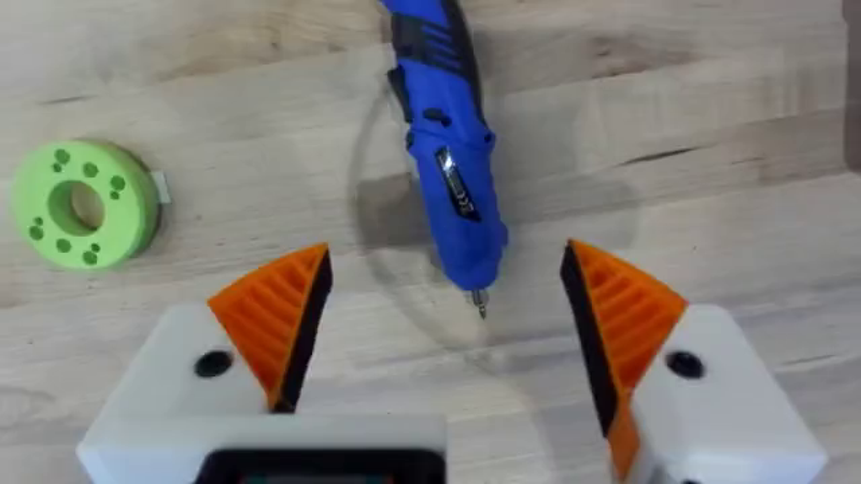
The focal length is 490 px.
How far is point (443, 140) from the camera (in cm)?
29.7
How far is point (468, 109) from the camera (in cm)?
29.9
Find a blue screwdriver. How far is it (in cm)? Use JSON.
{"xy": [435, 79], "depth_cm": 29.4}
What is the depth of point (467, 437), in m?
0.39
